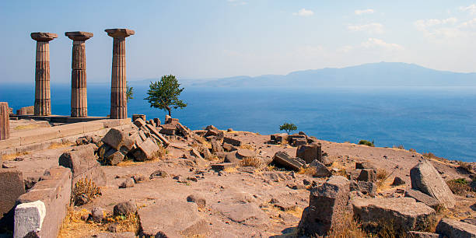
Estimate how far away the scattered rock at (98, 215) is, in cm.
718.8
